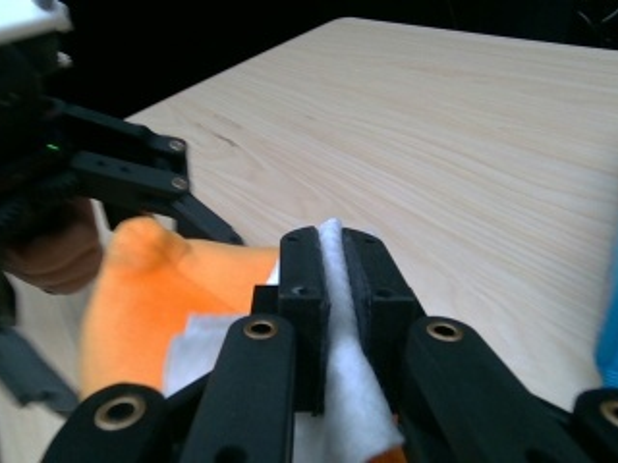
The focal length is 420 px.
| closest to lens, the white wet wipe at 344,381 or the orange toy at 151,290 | the white wet wipe |
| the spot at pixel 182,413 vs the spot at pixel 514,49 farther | the spot at pixel 514,49 |
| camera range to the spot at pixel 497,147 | 34.7 cm |
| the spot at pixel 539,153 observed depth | 33.2 cm |
